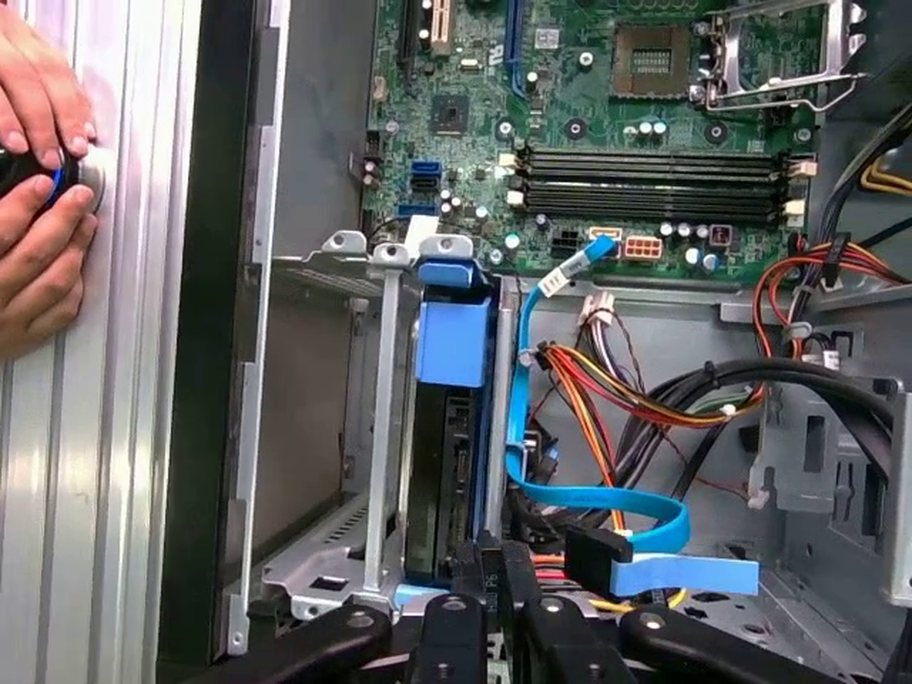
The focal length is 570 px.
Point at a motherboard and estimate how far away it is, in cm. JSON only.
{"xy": [543, 124], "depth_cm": 31.3}
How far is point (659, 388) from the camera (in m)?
0.274
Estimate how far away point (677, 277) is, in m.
0.305
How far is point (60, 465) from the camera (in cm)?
38.1
